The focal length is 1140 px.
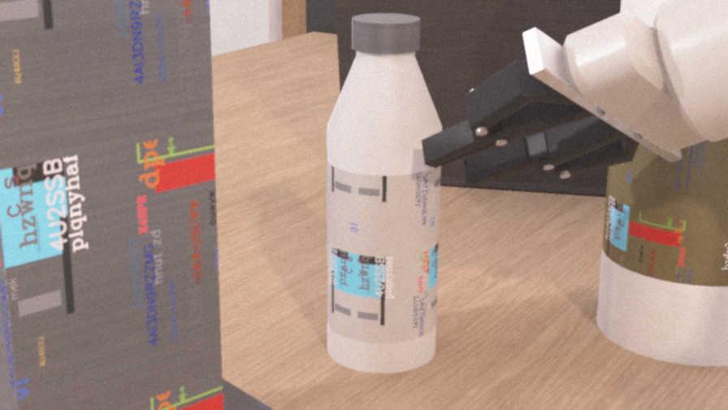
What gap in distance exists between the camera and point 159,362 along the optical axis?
306mm

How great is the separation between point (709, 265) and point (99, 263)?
1.055 feet

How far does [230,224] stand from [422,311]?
0.230 m

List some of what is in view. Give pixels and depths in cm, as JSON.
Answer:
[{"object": "bottle", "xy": [383, 204], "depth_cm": 49.7}]

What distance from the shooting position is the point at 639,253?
532mm

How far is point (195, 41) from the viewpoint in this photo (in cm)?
29.0

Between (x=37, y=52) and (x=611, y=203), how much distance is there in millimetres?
348

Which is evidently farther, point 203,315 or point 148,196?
point 203,315

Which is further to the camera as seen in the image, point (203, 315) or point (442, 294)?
point (442, 294)

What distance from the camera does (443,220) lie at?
73.1 cm

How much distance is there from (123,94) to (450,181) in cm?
53.2

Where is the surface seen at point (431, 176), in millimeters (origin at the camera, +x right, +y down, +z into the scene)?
(30, -13, 504)

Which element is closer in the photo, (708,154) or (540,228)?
(708,154)

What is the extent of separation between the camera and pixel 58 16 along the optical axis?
262 millimetres

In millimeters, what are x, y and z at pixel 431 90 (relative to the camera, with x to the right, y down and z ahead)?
(46, -77, 765)

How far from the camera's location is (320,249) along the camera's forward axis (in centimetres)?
67.8

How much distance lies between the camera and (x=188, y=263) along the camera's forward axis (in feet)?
1.000

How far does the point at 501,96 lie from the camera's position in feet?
1.411
